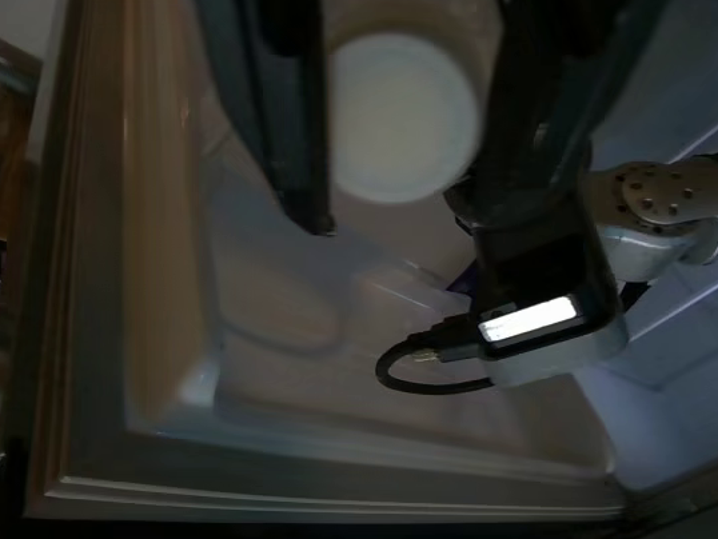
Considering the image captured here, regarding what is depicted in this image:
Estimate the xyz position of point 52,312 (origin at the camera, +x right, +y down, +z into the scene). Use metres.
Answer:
(-0.128, 0.018, 0.217)

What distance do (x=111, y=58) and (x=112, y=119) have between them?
0.219ft

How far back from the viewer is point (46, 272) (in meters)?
0.23

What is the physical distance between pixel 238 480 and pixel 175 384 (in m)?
0.05

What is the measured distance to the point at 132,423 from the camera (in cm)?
20.2

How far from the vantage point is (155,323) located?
22.5 centimetres

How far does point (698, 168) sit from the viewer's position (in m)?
0.28

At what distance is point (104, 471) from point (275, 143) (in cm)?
15.4

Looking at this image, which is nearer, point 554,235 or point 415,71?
point 415,71

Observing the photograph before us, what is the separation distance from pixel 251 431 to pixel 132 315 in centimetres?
7.4

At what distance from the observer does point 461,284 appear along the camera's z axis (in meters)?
0.54

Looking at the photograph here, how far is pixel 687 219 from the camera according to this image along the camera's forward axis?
0.27 metres

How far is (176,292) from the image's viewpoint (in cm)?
22.9

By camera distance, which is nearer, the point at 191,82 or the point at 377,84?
the point at 377,84

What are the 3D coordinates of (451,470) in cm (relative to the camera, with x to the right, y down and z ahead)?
(6.1, 13.2, 34.1)

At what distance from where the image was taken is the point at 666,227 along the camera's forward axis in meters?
0.27

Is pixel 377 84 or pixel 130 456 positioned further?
pixel 130 456
